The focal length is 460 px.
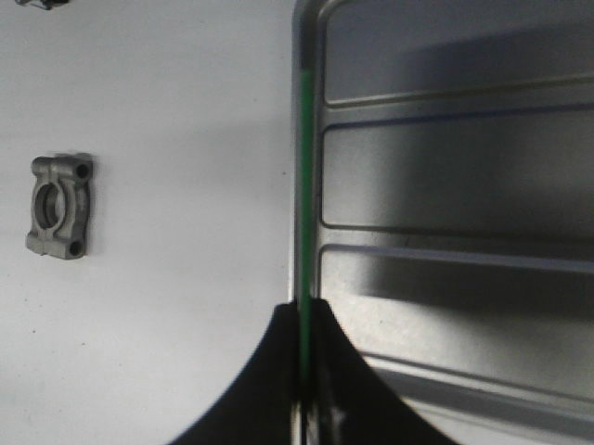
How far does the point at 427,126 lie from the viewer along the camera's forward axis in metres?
0.153

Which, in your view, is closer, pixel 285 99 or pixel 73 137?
pixel 285 99

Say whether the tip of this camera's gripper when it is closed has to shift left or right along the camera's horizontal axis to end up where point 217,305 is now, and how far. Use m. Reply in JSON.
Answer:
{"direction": "left", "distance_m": 0.037}

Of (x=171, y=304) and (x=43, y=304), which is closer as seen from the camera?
(x=171, y=304)

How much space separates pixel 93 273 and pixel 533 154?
21.5cm

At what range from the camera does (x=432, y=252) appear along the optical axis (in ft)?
0.499

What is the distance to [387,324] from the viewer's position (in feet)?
0.527

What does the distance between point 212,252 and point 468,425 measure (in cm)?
12.0

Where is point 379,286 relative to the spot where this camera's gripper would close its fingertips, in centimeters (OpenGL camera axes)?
(2.7, 0.6, -4.5)

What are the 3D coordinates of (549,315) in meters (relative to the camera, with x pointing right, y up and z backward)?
(0.075, -0.030, -0.135)

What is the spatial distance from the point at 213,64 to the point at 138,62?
0.048 m

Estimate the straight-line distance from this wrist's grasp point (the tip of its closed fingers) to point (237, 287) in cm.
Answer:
8.5

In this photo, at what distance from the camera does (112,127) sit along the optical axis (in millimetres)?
237

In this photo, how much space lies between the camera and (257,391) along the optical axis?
76 mm

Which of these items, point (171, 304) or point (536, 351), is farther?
point (171, 304)

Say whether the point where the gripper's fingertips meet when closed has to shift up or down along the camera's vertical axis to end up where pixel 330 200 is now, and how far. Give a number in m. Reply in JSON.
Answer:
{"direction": "up", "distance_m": 0.036}

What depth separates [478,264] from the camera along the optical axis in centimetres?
14.5

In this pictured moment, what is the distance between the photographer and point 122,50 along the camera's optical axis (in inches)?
9.18

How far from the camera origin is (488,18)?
0.471 feet

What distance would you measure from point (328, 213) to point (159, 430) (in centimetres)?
14.0

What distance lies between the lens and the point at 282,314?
0.341 ft

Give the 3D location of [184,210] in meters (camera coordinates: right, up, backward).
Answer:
(-0.051, 0.000, -0.213)

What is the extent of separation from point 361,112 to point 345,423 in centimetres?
12.0

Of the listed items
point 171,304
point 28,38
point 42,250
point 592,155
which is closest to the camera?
point 592,155

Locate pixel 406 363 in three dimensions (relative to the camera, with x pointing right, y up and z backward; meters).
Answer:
(0.038, -0.052, -0.157)

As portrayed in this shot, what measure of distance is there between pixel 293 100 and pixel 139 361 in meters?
0.148

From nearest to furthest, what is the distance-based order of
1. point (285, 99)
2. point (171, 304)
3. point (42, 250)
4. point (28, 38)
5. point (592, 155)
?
point (592, 155), point (285, 99), point (171, 304), point (42, 250), point (28, 38)
